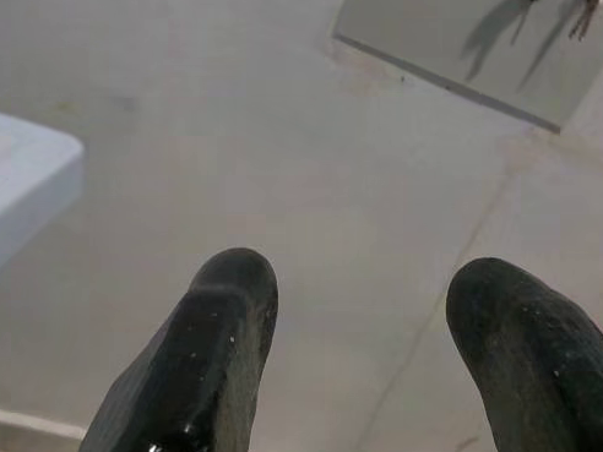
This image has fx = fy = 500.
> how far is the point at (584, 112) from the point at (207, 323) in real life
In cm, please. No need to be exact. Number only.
66
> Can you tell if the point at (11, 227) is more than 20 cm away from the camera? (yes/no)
Yes.
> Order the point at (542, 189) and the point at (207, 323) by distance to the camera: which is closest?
point at (207, 323)
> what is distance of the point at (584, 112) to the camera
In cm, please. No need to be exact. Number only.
60
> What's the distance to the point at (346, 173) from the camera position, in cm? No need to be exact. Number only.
65
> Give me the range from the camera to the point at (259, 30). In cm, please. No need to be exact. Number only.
57
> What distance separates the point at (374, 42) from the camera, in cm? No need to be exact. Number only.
57
